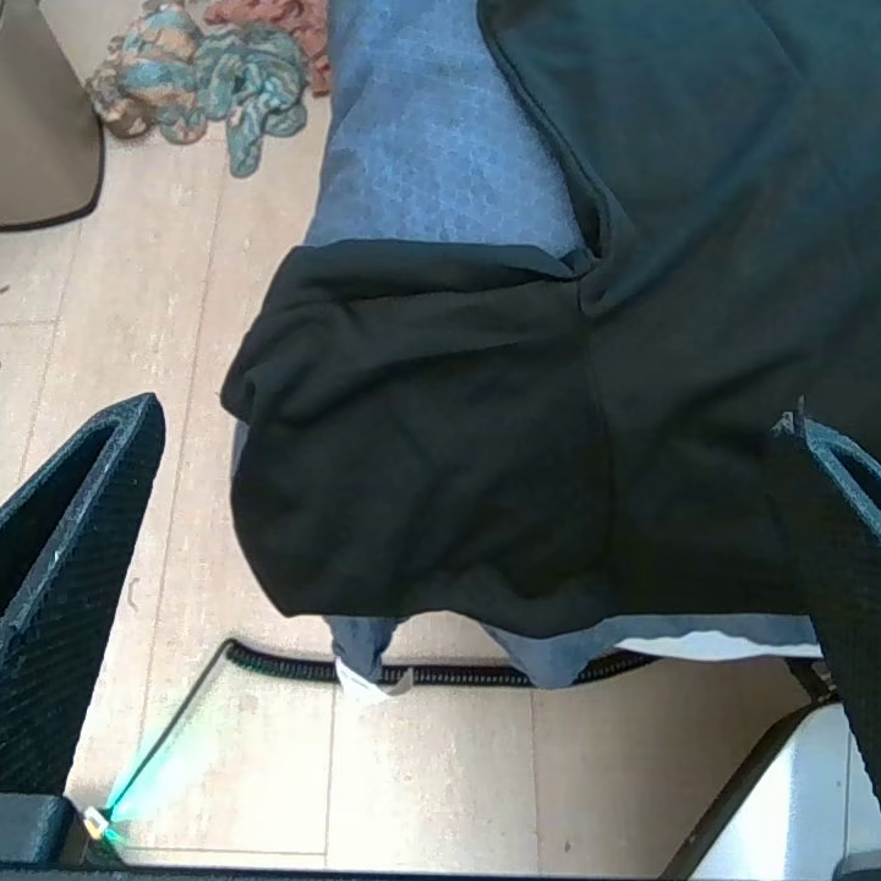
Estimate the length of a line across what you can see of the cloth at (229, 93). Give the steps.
Actual size ~ 31.6 cm
Opposite edges: (108, 51), (305, 119)
Size in pixels = sqrt((305 - 108)**2 + (119 - 51)**2) = 208 px
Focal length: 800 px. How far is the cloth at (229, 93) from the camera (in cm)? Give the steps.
Distance = focal length * actual size / size in pixels = 800 * 31.6 / 208 = 121.5 cm
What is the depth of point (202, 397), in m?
1.028
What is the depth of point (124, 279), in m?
1.106
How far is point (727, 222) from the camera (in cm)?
28.7
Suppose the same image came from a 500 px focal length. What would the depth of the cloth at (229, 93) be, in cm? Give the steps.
Distance = focal length * actual size / size in pixels = 500 * 31.6 / 208 = 76.0 cm
